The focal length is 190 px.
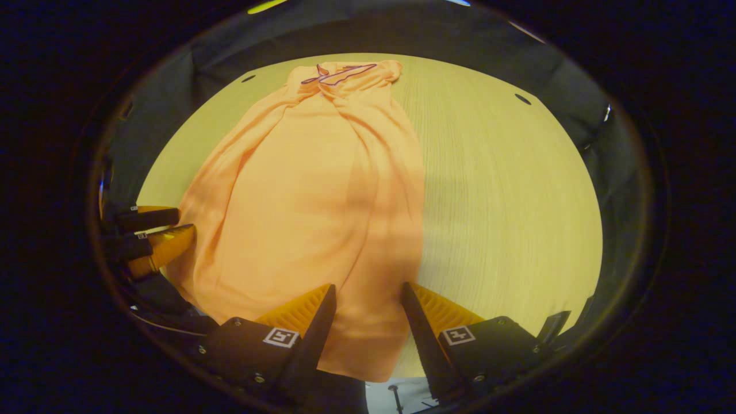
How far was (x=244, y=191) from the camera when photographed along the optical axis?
0.163 meters

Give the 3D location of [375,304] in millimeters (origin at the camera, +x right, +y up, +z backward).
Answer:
(5, -84, -130)

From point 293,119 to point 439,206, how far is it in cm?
22.2

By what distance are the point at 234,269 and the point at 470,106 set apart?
41.9 centimetres

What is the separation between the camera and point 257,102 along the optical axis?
21.9cm

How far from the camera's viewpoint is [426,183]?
0.171 metres

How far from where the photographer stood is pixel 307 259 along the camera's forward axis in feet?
0.465

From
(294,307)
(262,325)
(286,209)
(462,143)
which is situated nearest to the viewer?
(262,325)

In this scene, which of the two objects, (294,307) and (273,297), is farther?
(273,297)

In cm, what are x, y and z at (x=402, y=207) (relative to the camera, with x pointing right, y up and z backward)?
(2.9, 0.4, -15.7)

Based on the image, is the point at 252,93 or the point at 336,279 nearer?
the point at 336,279

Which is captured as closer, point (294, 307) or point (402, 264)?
point (294, 307)

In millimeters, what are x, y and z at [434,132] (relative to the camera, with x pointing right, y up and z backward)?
(82, 113, -201)

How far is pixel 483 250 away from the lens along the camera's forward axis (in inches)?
5.63

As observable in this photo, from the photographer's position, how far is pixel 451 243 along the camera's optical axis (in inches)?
5.80

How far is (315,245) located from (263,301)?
0.255 ft

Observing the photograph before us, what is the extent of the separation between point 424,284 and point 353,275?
0.059 metres

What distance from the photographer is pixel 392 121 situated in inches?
7.63

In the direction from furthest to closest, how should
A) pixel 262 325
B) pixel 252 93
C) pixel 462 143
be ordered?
1. pixel 252 93
2. pixel 462 143
3. pixel 262 325

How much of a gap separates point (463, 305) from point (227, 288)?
0.218m

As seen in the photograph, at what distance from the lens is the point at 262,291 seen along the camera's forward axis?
128mm

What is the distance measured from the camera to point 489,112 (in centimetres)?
23.2

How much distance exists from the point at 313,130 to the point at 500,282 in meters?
0.278
